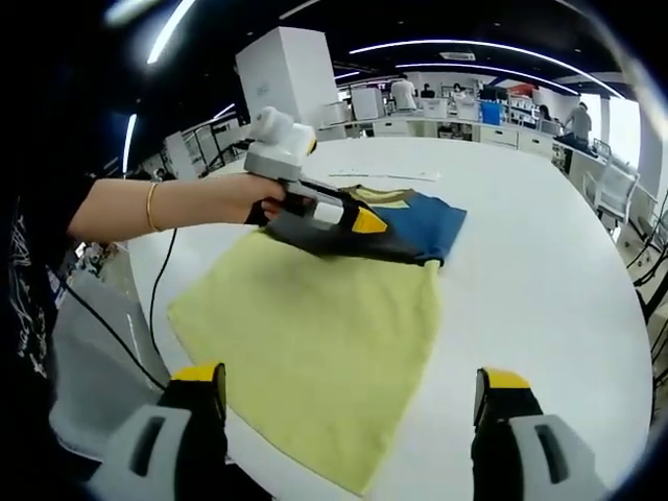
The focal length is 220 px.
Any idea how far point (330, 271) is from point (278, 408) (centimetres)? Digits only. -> 17.1
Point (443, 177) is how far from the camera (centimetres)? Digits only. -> 45.4
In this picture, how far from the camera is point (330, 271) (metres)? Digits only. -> 0.273
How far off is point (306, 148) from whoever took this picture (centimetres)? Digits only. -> 20.8
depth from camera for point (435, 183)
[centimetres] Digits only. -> 43.2
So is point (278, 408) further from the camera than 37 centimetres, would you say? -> no
